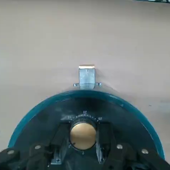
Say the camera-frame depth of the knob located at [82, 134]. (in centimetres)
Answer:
15.4 centimetres
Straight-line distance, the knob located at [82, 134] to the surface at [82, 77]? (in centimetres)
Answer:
16.1 centimetres
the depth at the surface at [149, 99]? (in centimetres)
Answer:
41.5 centimetres
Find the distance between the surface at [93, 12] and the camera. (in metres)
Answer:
0.421 metres
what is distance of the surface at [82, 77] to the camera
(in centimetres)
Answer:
29.8 centimetres
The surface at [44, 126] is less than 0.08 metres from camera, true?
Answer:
Nope
